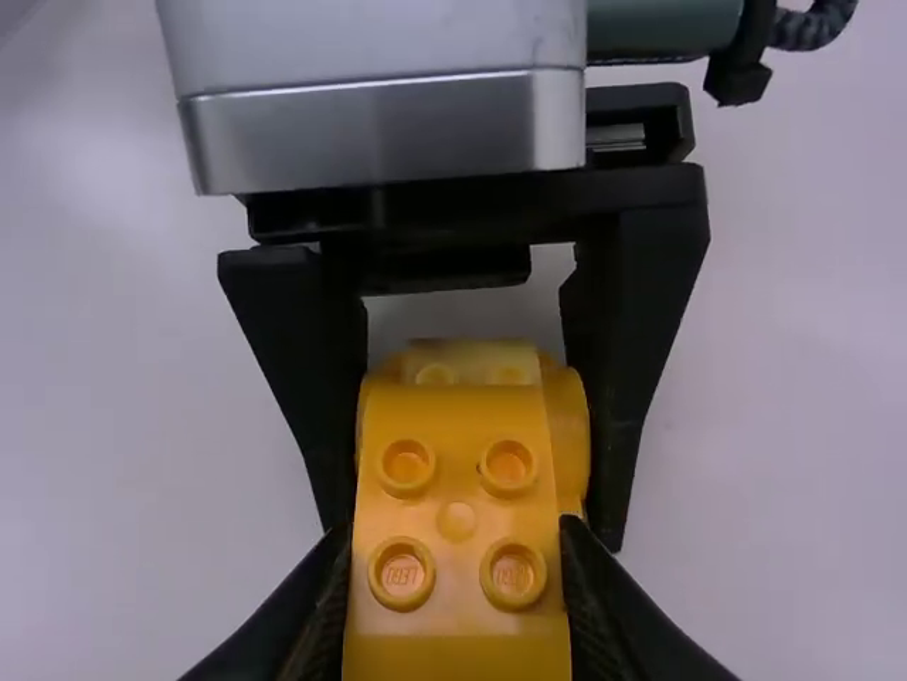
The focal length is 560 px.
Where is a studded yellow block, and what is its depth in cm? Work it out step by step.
Position in the image: (474, 453)
Endpoints: (356, 506), (557, 519)
Span in the image = sqrt((557 - 356)^2 + (519 - 506)^2) = 201 px
Physical span ≈ 3.2 cm
Depth = focal length * physical span / span in the image = 560 * 3.2 / 201 = 8.9 cm
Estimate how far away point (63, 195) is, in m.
0.237
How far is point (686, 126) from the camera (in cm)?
11.7
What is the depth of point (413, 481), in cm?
8.8
